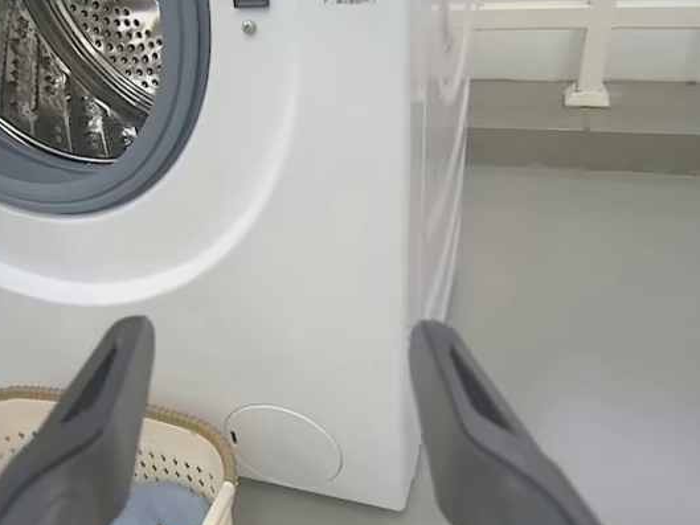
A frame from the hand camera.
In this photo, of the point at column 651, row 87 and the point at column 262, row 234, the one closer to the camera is the point at column 262, row 234.
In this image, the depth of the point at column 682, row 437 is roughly 662 millimeters.
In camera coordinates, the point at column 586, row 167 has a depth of 1111 millimeters.
